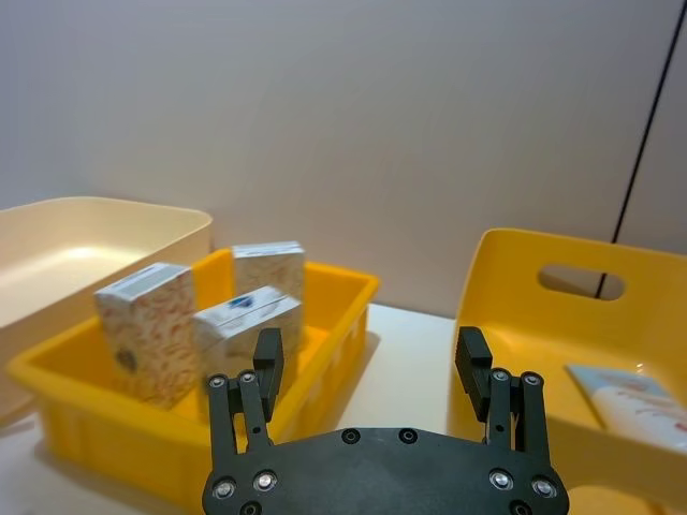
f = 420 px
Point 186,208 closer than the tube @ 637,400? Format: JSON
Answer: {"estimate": false}
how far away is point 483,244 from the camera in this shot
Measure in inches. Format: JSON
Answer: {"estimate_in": 16.4}
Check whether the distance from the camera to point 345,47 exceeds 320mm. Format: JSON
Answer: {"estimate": true}
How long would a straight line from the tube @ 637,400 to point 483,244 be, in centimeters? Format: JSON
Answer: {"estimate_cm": 18.1}
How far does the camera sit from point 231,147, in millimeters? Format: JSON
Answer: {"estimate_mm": 511}
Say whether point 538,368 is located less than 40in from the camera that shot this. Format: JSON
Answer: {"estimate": true}
